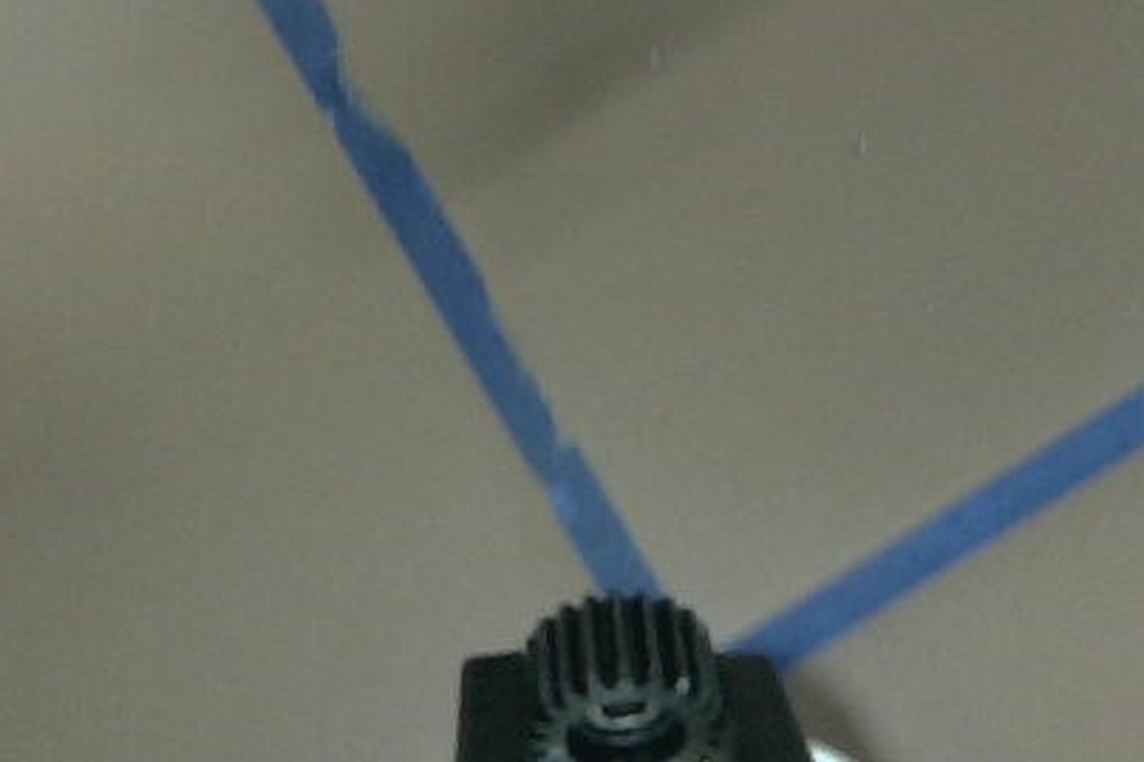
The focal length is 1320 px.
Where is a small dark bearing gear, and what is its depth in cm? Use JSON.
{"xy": [624, 664], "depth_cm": 14.6}
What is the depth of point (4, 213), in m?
0.236
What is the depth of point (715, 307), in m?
0.240
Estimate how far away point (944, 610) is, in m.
0.246
